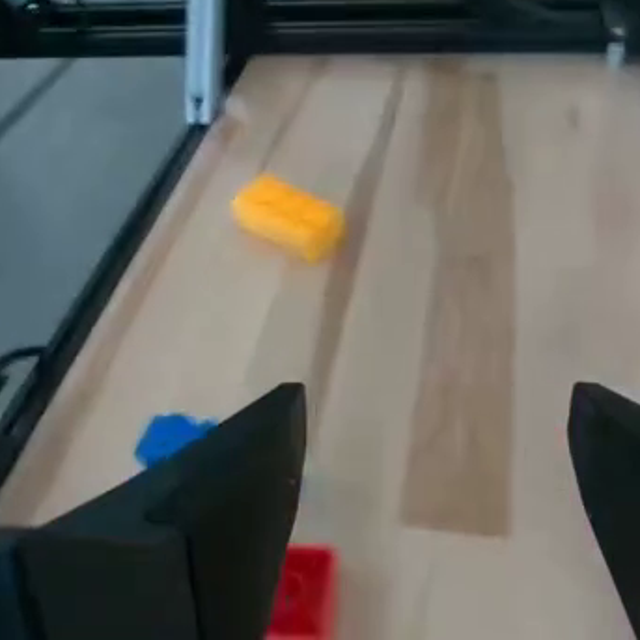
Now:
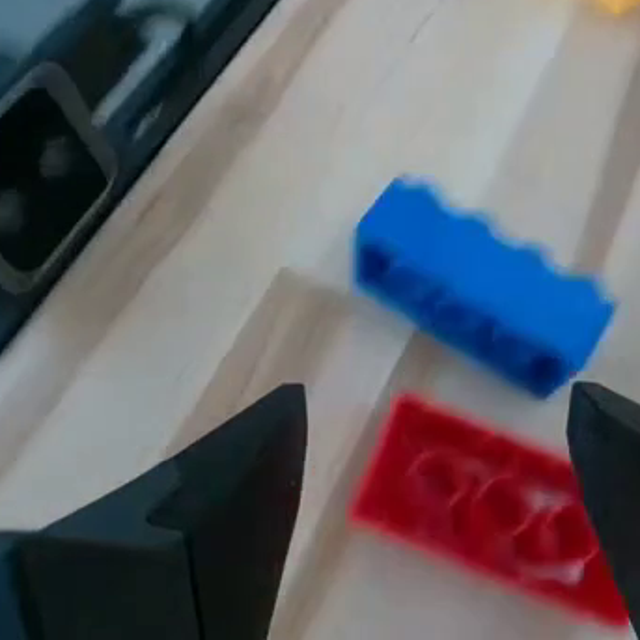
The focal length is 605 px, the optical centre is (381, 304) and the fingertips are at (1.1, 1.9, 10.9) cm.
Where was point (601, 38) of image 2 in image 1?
[304, 275]
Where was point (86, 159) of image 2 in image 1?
out of view
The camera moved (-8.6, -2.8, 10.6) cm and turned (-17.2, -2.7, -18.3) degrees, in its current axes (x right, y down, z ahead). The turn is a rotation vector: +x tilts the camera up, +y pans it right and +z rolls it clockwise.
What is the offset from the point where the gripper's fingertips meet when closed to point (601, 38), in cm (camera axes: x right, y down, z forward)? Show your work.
In image 1: (304, 275)
Lens distortion: small
With the camera's turn undone = (304, 275) rotated by (17.2, 2.7, 18.3) degrees = (372, 68)
Disparity in x = 372 − 601 = -229 px
Pixels from centre = 372 − 381 = -9 px
Depth = (focal length × move right − pixels from centre × move ahead) / disparity = (605 × (-8.6) − (-9) × 10.6) / (-229) = (-5203 − (-95.4)) / (-229) = -5107.6 / (-229) = 22.3 cm
Right of the camera = (x − centre x) × depth / focal length = (601 − 381) × 22.3 / 605 = 8.1 cm
Down from the camera = (y − centre y) × depth / focal length = (38 − 304) × 22.3 / 605 = -9.8 cm
From the fingertips = (right, down, depth) − fingertips = (8.1, -9.8, 22.3) − (1.1, 1.9, 10.9) = (7.0, -11.7, 11.4) cm
Would closing now pinch that exact spot? no
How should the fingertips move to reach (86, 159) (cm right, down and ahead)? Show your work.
In image 1: out of view, so can't triangulate
Depth ≈ 15.9 cm
Right of the camera = (x − centre x) × depth / focal length = (86 − 381) × 15.9 / 605 = -7.8 cm
Down from the camera = (y − centre y) × depth / focal length = (159 − 304) × 15.9 / 605 = -3.8 cm
From the fingertips = (right, down, depth) − fingertips = (-7.8, -3.8, 15.9) − (1.1, 1.9, 10.9) = (-8.9, -5.7, 5.0) cm
Would closing now pinch that exact spot? no
